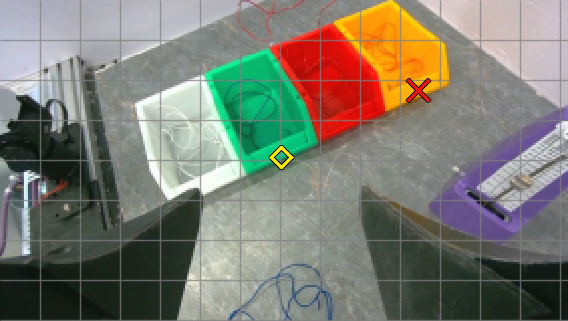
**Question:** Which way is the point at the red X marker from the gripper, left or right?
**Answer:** right

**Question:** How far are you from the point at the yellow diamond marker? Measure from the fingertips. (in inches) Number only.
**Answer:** 11.6

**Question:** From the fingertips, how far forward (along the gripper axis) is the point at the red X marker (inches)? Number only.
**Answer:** 11.9

